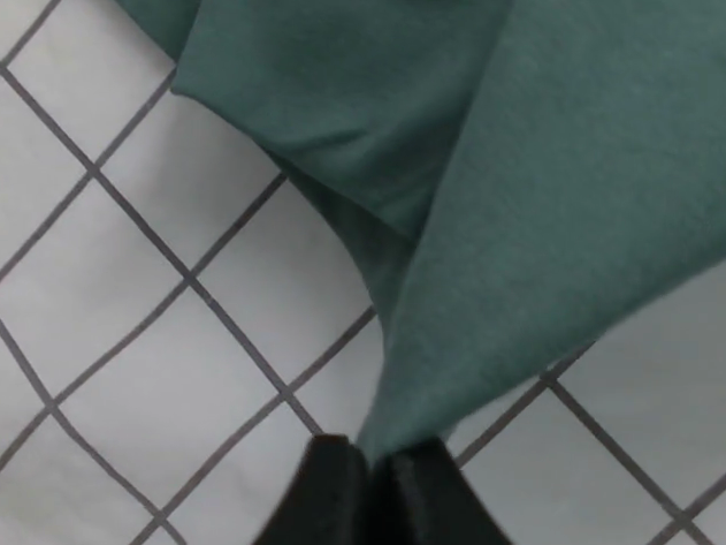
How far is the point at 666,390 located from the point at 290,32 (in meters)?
0.12

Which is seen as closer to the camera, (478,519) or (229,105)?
(478,519)

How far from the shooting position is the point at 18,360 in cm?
27.1

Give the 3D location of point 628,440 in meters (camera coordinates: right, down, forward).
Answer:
(0.057, 0.036, 0.226)

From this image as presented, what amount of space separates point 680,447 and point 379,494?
135 mm

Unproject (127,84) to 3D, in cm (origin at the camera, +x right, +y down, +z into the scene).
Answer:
(-6.0, -4.8, 26.3)

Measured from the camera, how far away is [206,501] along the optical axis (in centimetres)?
25.4

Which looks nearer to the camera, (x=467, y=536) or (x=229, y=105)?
(x=467, y=536)

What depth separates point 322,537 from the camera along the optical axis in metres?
0.09

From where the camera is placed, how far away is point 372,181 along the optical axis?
23.7cm

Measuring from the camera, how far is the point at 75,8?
0.877ft

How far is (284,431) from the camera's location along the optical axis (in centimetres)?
24.9

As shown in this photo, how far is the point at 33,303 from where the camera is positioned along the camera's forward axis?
0.885ft

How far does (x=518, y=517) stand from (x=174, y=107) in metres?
0.13

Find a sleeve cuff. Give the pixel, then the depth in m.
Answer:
(349,55), 0.243 m

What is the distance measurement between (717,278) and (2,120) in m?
0.18

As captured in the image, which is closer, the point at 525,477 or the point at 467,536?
the point at 467,536

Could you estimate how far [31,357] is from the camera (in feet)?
0.89
